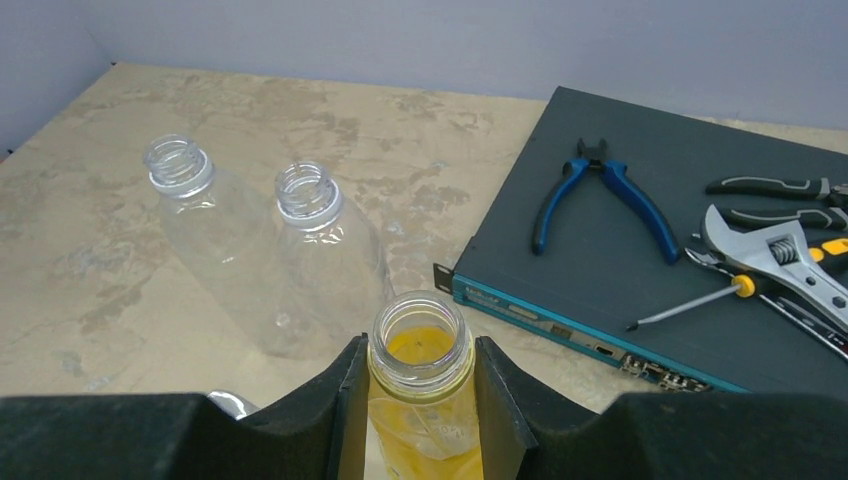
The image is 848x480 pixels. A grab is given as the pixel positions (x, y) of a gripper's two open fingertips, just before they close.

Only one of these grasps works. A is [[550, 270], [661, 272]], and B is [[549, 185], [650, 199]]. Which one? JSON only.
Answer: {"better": "B", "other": "misses"}

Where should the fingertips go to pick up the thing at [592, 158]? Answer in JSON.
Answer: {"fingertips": [[543, 178], [639, 181]]}

